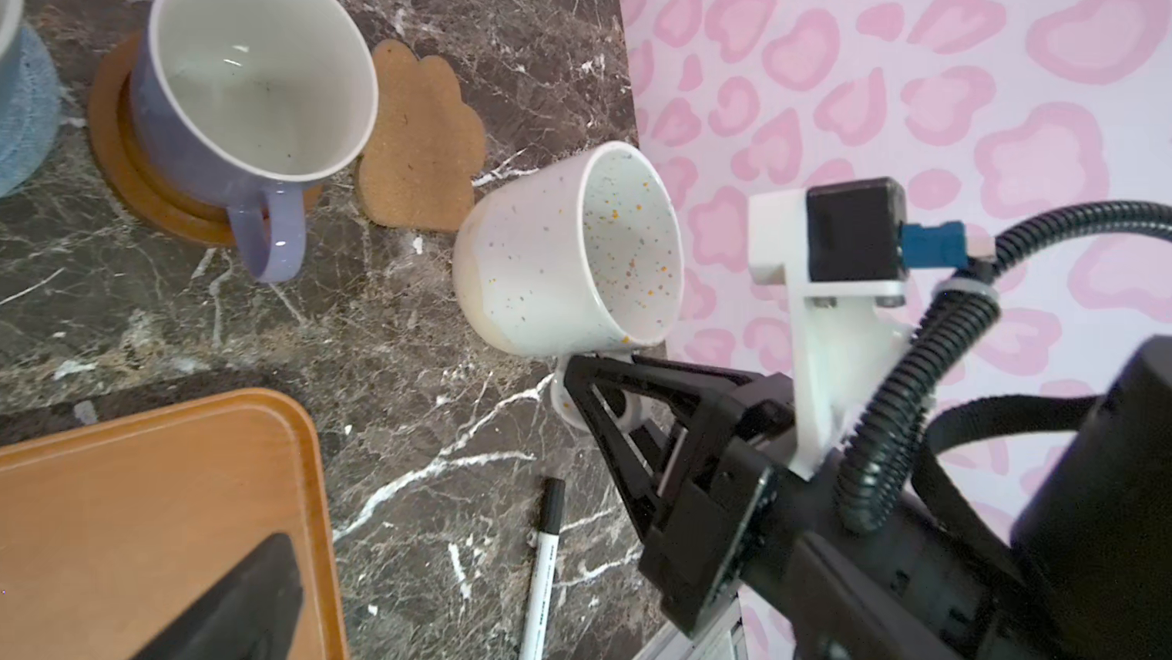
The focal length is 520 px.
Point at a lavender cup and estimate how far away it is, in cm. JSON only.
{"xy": [250, 85], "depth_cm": 28.0}
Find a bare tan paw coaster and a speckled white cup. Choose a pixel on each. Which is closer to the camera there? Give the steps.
Bare tan paw coaster: at (428, 143), depth ≈ 36.4 cm
Speckled white cup: at (570, 250), depth ≈ 21.1 cm
Depths: 21.1 < 36.4
Closer to the camera: speckled white cup
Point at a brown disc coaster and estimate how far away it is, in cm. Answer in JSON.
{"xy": [139, 166], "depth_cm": 24.5}
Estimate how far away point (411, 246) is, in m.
0.354
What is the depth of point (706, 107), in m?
0.592
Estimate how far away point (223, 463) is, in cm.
26.0
